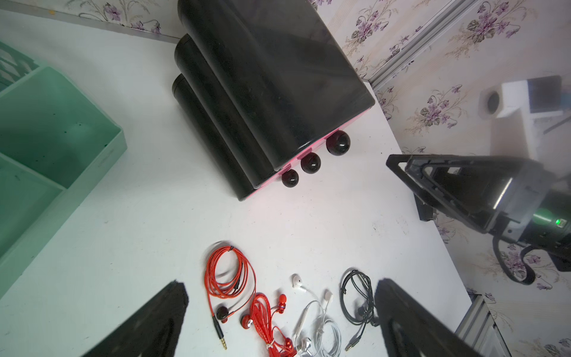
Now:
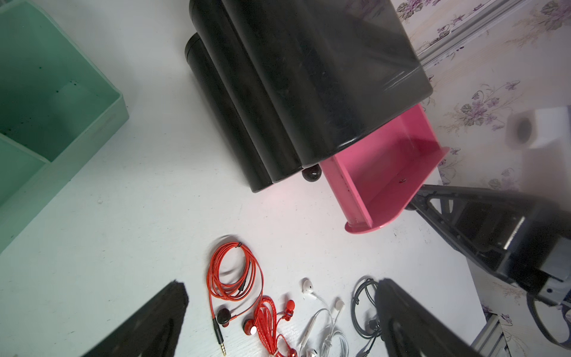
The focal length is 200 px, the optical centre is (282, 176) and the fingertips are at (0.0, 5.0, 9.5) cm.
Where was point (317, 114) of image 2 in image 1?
[279, 127]
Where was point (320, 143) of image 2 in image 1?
[283, 148]
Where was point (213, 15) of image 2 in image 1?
[194, 61]
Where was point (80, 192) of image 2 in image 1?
[88, 214]
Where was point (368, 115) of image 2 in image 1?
[317, 124]
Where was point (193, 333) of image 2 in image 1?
[194, 331]
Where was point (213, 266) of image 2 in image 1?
[210, 269]
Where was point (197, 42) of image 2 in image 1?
[182, 81]
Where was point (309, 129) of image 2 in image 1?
[274, 139]
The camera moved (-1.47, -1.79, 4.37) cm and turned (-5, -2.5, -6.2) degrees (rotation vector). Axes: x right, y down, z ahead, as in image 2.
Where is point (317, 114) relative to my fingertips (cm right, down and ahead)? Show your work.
Match in image 1: (279, 127)
Lens distortion: small
With the camera's turn undone = (279, 127) rotated by (5, 2.5, 6.2) degrees = (294, 108)
Disparity in x = 294 − 317 = -23 px
Pixels from centre = 294 − 282 = 12 px
Depth = (focal length × move right − pixels from centre × move ahead) ÷ disparity = (200 × (-1.47) − 12 × 4.37) ÷ (-23) = (-294 − 52.44) ÷ (-23) = -346.44 ÷ (-23) = 15.1 cm
Right of the camera ≈ 2.7 cm
Down from the camera ≈ -4.4 cm
From the fingertips = (right, down, depth) − fingertips = (2.7, -4.4, 15.1) − (0.0, 5.0, 9.5) = (2.7, -9.4, 5.6) cm
Is that point where the fingertips would close? no
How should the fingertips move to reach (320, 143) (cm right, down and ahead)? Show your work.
Match in image 1: (283, 148)
Lens distortion: small
With the camera's turn undone = (283, 148) rotated by (5, 2.5, 6.2) degrees = (296, 131)
Disparity in x = 296 − 320 = -24 px
Pixels from centre = 296 − 282 = 14 px
Depth = (focal length × move right − pixels from centre × move ahead) ÷ disparity = (200 × (-1.47) − 14 × 4.37) ÷ (-24) = (-294 − 61.18) ÷ (-24) = -355.18 ÷ (-24) = 14.8 cm
Right of the camera = (x − centre x) × depth ÷ focal length = (320 − 282) × 14.8 ÷ 200 = 2.8 cm
Down from the camera = (y − centre y) × depth ÷ focal length = (143 − 176) × 14.8 ÷ 200 = -2.4 cm
From the fingertips = (right, down, depth) − fingertips = (2.8, -2.4, 14.8) − (0.0, 5.0, 9.5) = (2.8, -7.4, 5.3) cm
Is that point where the fingertips would close? no
